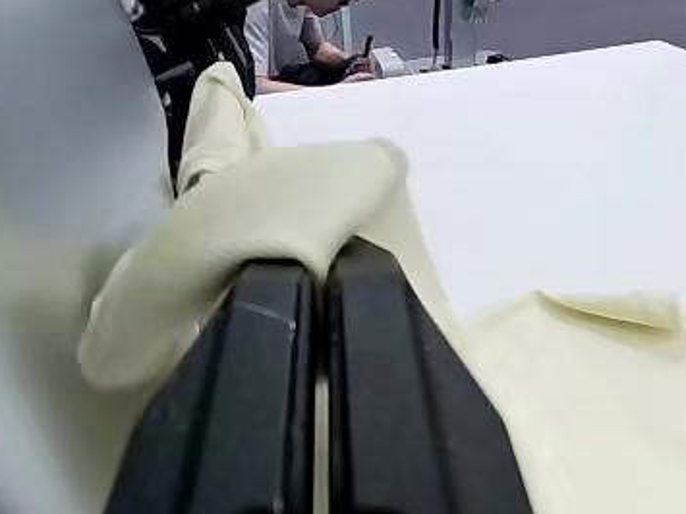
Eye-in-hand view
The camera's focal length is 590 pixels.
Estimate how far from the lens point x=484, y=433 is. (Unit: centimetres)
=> 6.3 cm
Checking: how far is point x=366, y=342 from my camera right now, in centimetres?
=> 6.9 cm
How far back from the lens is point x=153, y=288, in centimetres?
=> 10.0 cm
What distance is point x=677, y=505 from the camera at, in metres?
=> 0.286 m
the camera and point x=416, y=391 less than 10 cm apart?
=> Yes
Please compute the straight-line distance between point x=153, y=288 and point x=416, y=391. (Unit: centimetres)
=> 5.4 cm
